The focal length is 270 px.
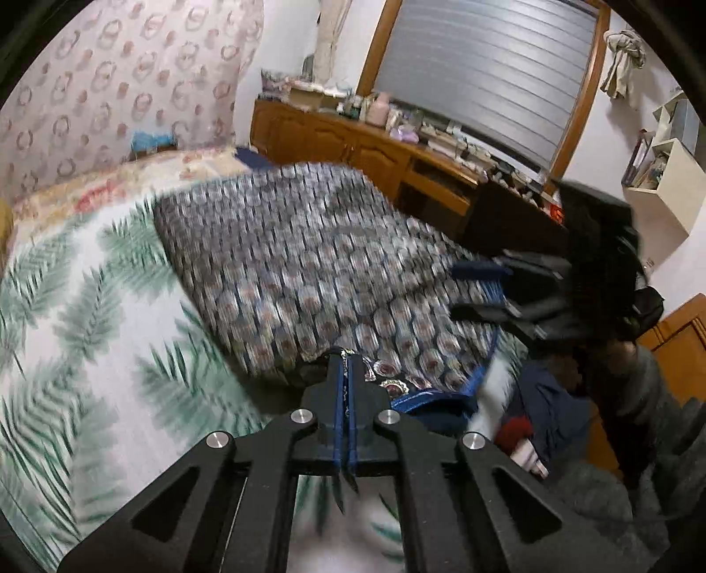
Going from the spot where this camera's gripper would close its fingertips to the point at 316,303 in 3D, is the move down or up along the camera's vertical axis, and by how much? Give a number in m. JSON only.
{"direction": "up", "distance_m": 0.030}

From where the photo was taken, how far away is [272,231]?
0.853ft

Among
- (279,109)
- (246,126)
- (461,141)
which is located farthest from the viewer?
(246,126)

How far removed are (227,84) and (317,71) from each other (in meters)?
0.676

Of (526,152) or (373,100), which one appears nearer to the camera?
(526,152)

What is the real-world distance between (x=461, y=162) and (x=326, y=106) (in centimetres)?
92.9

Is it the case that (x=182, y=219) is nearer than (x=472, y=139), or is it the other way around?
(x=182, y=219)

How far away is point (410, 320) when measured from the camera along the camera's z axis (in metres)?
0.225

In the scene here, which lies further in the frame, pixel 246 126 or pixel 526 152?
pixel 246 126

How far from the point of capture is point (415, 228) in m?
0.331

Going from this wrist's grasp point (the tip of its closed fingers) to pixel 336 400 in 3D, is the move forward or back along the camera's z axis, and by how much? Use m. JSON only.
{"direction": "back", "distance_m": 0.042}

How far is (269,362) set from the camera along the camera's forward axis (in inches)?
6.28

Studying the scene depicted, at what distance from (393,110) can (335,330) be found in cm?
172.0

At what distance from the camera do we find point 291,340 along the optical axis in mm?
172

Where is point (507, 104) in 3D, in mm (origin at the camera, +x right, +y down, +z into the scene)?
(933, -1118, 1075)

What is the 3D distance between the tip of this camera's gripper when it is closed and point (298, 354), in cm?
4.9

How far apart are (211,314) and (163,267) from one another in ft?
0.280

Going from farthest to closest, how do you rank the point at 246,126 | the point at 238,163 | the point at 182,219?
the point at 246,126 > the point at 238,163 > the point at 182,219

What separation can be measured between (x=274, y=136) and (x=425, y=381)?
2072mm

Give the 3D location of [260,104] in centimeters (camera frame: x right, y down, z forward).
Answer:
(-67.8, -152.2, 168.2)

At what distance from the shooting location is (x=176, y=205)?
239 mm

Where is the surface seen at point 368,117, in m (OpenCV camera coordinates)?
(0.144, -1.176, 1.500)

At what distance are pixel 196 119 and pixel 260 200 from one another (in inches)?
75.51

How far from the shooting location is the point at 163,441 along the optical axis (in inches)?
4.65

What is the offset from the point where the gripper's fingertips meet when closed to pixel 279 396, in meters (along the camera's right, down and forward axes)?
(-0.043, 0.031, 0.037)

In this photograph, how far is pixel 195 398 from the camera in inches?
5.75

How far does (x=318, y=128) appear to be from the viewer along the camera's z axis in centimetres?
146.4
